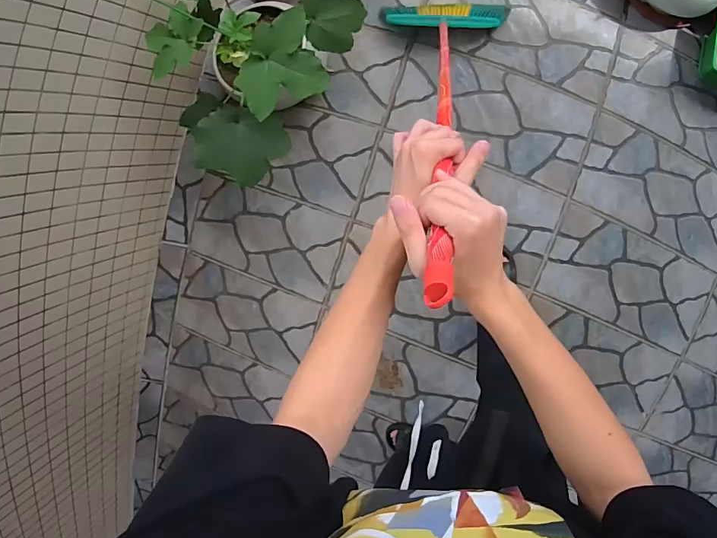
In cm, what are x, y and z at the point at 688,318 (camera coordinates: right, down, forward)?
(108.0, 14.4, 124.3)

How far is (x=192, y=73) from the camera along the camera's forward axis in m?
1.371

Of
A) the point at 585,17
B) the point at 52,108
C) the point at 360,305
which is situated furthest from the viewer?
the point at 585,17

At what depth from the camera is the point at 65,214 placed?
1.059 metres

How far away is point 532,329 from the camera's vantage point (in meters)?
0.400

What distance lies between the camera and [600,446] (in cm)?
36.3

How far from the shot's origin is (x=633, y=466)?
0.346m

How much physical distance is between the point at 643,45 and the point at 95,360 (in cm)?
203.5

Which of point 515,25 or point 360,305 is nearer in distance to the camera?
point 360,305

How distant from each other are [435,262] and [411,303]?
1.091 metres

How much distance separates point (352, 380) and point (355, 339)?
40 mm

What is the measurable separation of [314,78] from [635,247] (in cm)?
104.4

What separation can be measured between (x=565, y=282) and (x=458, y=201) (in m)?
1.066

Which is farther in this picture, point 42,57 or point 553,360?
point 42,57

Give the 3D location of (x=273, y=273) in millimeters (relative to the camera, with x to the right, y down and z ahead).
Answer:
(-284, 13, 1554)

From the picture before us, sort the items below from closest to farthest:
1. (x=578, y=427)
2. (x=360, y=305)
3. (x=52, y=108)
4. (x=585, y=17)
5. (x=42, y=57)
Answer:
(x=578, y=427) < (x=360, y=305) < (x=42, y=57) < (x=52, y=108) < (x=585, y=17)

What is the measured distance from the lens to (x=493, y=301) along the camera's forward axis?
1.339 feet

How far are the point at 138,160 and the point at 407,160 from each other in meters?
1.087

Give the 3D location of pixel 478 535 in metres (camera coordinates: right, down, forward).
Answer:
(0.086, 0.186, 0.283)

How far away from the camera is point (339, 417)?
412 mm

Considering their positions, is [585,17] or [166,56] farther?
[585,17]

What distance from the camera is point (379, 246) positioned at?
0.482 m

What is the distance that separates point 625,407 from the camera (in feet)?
4.348
